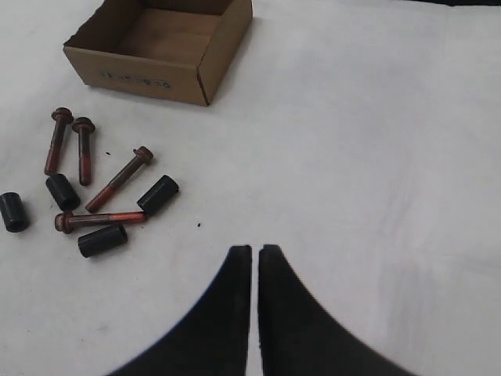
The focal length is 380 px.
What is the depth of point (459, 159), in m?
0.320
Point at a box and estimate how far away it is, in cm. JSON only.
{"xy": [160, 47], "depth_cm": 44.2}
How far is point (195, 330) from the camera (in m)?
0.072
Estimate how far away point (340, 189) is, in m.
0.318
